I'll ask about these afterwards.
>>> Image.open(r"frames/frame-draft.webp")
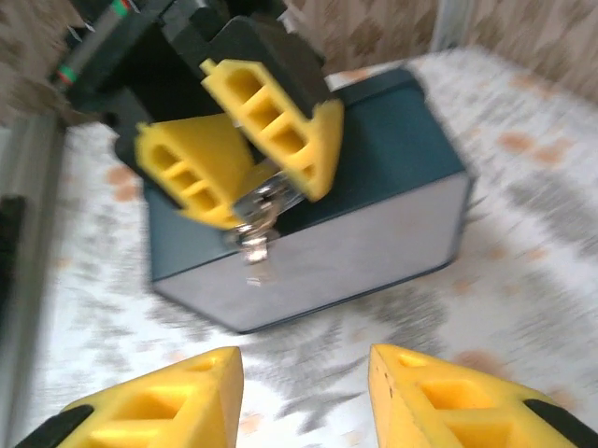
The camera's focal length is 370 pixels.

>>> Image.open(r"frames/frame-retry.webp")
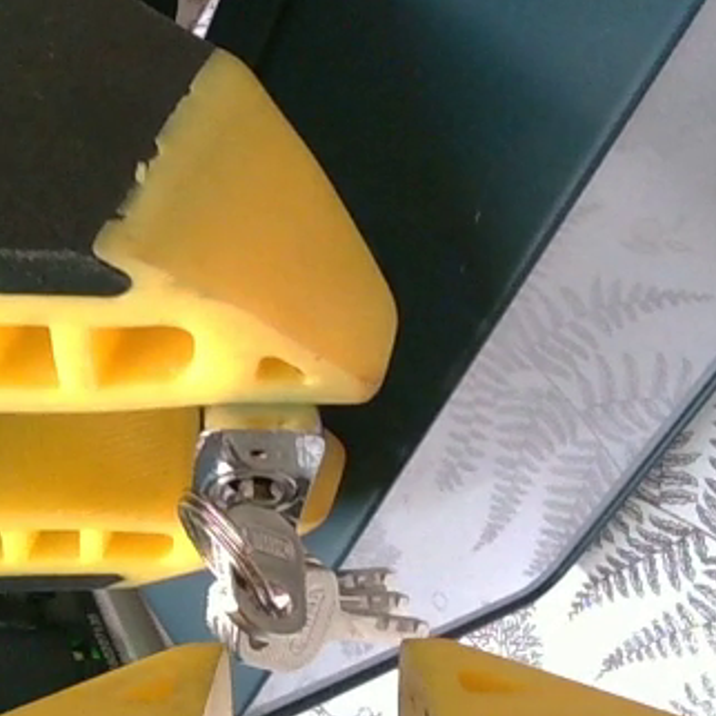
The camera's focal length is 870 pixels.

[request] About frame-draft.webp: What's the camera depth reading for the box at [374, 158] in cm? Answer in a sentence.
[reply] The box at [374, 158] lies at roughly 17.4 centimeters from the camera.
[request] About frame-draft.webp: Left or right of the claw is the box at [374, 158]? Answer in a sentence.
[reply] With the gripper as reference, the box at [374, 158] sits to the right.
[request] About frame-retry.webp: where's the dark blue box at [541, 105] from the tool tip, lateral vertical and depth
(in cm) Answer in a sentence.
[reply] The move that takes the tool tip to the dark blue box at [541, 105], in its own frame, is 2.9 centimeters right, 5.3 centimeters up and 4.3 centimeters forward.
